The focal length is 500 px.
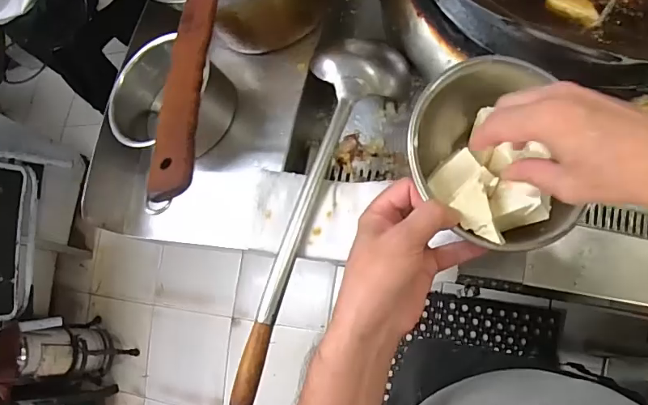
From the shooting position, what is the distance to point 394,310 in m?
0.334

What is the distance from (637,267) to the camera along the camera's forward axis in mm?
494

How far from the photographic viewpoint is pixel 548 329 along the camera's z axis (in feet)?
3.858

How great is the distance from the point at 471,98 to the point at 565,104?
0.147 metres

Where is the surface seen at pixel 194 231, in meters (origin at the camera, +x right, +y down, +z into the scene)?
(-0.172, 0.032, 0.645)

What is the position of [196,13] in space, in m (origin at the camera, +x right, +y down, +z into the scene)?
(-0.125, -0.180, 0.434)

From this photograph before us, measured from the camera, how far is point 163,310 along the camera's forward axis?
1.439 meters

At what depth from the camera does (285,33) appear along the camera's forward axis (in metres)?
0.643

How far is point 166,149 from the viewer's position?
0.351m

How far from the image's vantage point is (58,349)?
119.3cm

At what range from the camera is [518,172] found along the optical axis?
1.053 ft

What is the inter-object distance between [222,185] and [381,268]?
0.354 meters

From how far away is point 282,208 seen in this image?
59.9cm

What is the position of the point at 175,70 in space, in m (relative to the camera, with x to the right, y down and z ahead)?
(-0.127, -0.114, 0.398)
